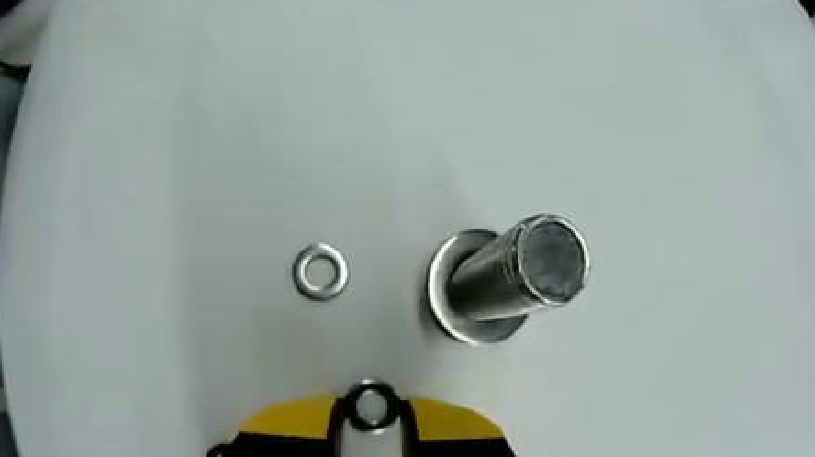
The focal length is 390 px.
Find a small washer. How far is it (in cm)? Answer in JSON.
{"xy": [318, 252], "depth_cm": 13.7}
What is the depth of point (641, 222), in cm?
13.7
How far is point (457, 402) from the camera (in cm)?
12.2
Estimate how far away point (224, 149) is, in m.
0.149
